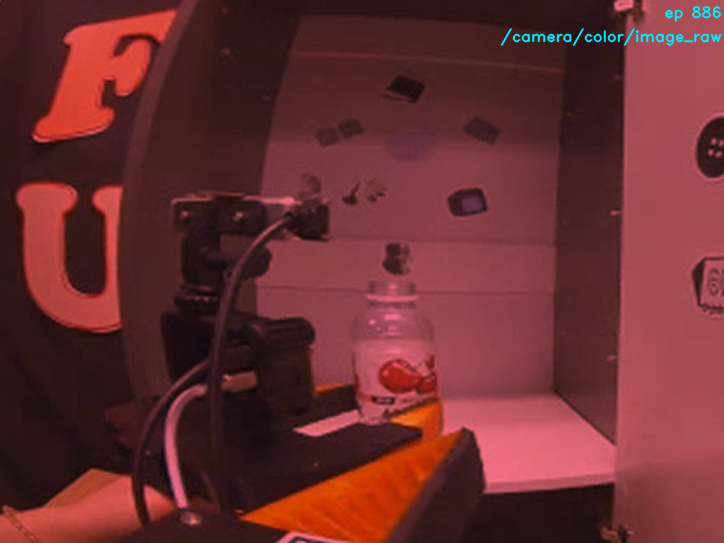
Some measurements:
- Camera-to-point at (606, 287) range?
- 45.7 cm
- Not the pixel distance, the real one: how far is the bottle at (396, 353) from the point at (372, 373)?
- 2.7 cm
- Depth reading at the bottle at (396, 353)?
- 41.4 cm
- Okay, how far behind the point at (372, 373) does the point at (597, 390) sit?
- 7.5 cm
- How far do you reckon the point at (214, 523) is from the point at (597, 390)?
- 48.0 cm
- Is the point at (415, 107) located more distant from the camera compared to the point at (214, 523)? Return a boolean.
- true
